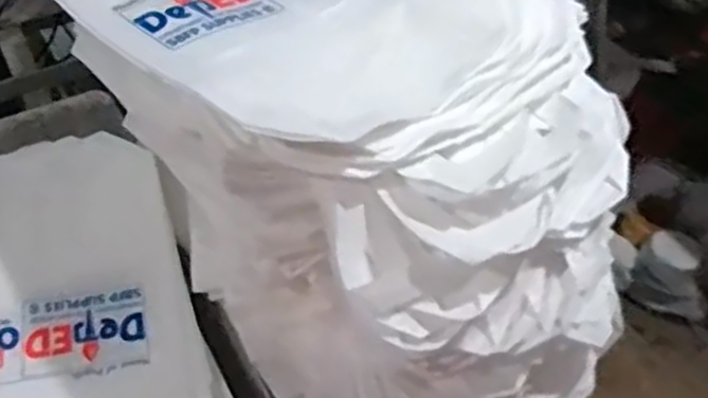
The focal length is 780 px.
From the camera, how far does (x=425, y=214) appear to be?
0.62m

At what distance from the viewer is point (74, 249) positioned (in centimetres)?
84.3

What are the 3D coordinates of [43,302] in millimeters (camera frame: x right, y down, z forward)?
(-336, 113, 812)

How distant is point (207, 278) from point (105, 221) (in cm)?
14.1

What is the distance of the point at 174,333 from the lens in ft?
2.63

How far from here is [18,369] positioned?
77.4 cm

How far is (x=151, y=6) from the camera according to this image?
27.10 inches

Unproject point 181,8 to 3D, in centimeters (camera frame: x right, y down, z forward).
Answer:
(-15.9, -17.5, 68.9)

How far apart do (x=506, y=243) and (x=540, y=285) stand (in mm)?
62

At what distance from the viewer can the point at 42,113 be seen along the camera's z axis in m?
1.03

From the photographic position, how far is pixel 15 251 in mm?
826

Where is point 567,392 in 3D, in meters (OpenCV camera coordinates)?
(0.191, 0.177, 0.816)

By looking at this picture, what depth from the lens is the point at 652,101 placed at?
213.8 cm

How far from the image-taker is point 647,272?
193.1 centimetres

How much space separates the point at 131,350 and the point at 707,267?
1.54m
